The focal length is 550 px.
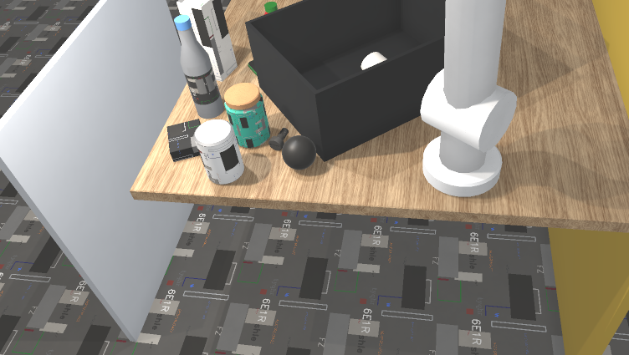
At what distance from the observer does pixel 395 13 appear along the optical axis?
4.395ft

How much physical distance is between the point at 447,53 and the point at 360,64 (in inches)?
18.87

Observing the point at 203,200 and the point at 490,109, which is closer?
the point at 490,109

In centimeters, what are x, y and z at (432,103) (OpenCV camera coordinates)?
(19.5, -12.2, 91.3)

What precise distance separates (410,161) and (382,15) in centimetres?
44.2

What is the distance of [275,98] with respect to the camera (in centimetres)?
120.5

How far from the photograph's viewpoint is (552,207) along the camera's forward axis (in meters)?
0.95

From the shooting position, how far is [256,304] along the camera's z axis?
65.74 inches

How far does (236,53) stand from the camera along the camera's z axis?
138.8 cm

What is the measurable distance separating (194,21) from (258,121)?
0.30 meters

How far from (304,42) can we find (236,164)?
369mm

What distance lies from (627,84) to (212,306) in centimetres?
124.4

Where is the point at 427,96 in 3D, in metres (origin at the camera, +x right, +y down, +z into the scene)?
(0.187, -0.135, 0.918)

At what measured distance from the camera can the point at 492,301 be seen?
159.0 centimetres

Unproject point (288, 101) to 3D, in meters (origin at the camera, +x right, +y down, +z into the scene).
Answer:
(-0.052, -0.155, 1.125)

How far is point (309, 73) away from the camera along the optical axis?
129.2cm

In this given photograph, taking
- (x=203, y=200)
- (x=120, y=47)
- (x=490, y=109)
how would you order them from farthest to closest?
(x=120, y=47) → (x=203, y=200) → (x=490, y=109)

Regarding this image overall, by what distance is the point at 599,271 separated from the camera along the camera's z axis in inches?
47.77

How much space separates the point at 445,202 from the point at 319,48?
51.0 cm

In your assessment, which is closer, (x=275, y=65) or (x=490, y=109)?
(x=490, y=109)

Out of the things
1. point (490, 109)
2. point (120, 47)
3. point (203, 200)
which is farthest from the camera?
point (120, 47)

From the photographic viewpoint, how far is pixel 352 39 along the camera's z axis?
1.32 meters
